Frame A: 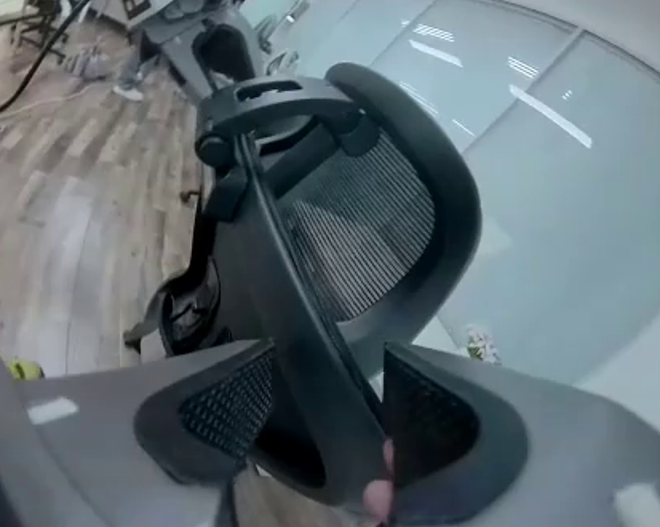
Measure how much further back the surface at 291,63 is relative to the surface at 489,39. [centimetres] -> approx. 91.0cm
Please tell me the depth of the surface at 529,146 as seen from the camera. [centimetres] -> approx. 77.5cm
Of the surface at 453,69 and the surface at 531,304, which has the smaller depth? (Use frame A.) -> the surface at 531,304
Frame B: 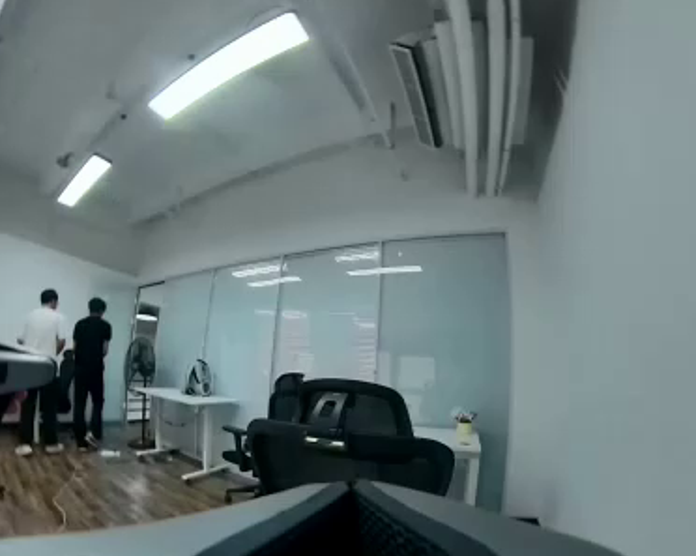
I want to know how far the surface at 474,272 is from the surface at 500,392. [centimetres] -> approx. 94.5cm
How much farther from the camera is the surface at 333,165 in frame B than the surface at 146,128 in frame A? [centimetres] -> 160.1cm
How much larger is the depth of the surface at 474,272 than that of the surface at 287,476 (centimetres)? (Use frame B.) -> approx. 156.0cm
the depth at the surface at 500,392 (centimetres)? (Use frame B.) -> approx. 178.0cm
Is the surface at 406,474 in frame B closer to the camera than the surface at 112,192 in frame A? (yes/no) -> yes
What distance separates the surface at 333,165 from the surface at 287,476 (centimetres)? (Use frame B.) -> approx. 301.0cm
